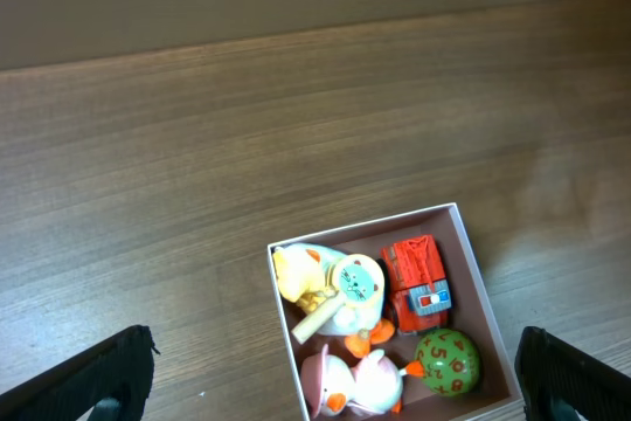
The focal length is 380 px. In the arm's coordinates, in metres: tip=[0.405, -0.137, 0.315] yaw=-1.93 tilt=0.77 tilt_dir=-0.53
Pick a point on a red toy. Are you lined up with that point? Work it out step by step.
Red toy: at (421, 294)
Going straight down, the gripper lands at: (291, 333)
Gap right in the picture ≈ 0.125 m
Gap up in the picture ≈ 0.037 m
Picture right, in the arm's axes = (cos(yaw), sin(yaw)) = (cos(-1.93), sin(-1.93)) = (-0.352, -0.936)
Picture up, in the arm's axes = (-sin(yaw), cos(yaw)) = (0.936, -0.352)
Move = gap right × picture right + gap up × picture up = 0.125 × (-0.352, -0.936) + 0.037 × (0.936, -0.352) = (-0.009, -0.130) m
New position = tip + move = (0.405, -0.137) + (-0.009, -0.130) = (0.396, -0.267) m
Length of the move = √((-0.009)² + (-0.130)²) = 0.130 m
Lined up (within 0.02 m)? 0.130 ≥ 0.02, so no
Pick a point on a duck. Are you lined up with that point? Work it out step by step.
Duck: at (363, 387)
Going straight down, the gripper lands at: (291, 333)
Gap right in the picture ≈ 0.073 m
Gap up in the picture ≈ -0.049 m
Picture right, in the arm's axes = (cos(yaw), sin(yaw)) = (cos(-1.93), sin(-1.93)) = (-0.352, -0.936)
Picture up, in the arm's axes = (-sin(yaw), cos(yaw)) = (0.936, -0.352)
Move = gap right × picture right + gap up × picture up = 0.073 × (-0.352, -0.936) + (-0.049) × (0.936, -0.352) = (-0.072, -0.051) m
New position = tip + move = (0.405, -0.137) + (-0.072, -0.051) = (0.333, -0.188) m
Length of the move = √((-0.072)² + (-0.051)²) = 0.088 m
Lined up (within 0.02 m)? 0.088 ≥ 0.02, so no
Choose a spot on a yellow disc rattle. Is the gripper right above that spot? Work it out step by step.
Yellow disc rattle: at (355, 282)
Going straight down, the gripper lands at: (291, 333)
Gap right in the picture ≈ 0.059 m
Gap up in the picture ≈ 0.046 m
Picture right, in the arm's axes = (cos(yaw), sin(yaw)) = (cos(-1.93), sin(-1.93)) = (-0.352, -0.936)
Picture up, in the arm's axes = (-sin(yaw), cos(yaw)) = (0.936, -0.352)
Move = gap right × picture right + gap up × picture up = 0.059 × (-0.352, -0.936) + 0.046 × (0.936, -0.352) = (0.022, -0.071) m
New position = tip + move = (0.405, -0.137) + (0.022, -0.071) = (0.427, -0.208) m
Length of the move = √(0.022² + (-0.071)²) = 0.074 m
Lined up (within 0.02 m)? 0.074 ≥ 0.02, so no
